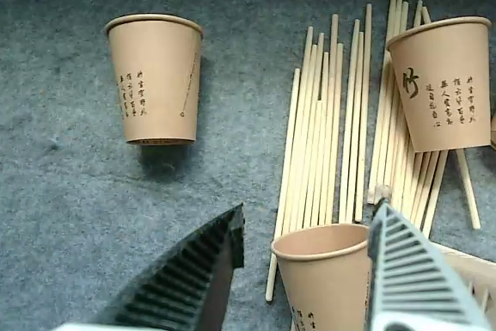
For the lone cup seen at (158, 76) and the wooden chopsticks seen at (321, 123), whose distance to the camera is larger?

The wooden chopsticks

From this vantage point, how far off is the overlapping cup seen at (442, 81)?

About 29 cm

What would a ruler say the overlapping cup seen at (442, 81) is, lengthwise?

About 9 cm

